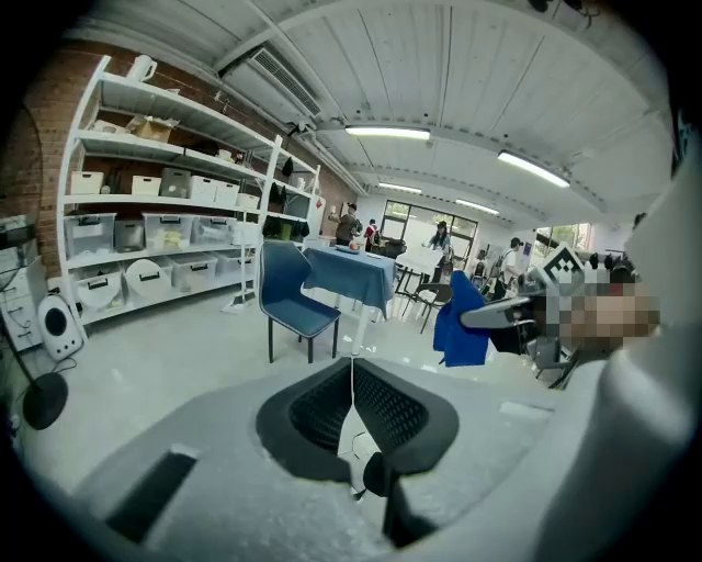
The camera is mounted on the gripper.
Query: Give me the depth of the chair seen at (295, 302).
Result: 107 centimeters.
Query: Answer this for the image: the point at (332, 156) closer to the camera than the point at (473, 251)? Return a boolean.
Result: True
Query: The point at (489, 187) — depth?
Result: 304 centimeters.
Query: Tell me how far into the scene the point at (251, 307) sits, measured from the camera.
Result: 155 centimeters.
Query: Say how much deeper the point at (396, 307) sits than the point at (426, 337).
Result: 68 centimeters.
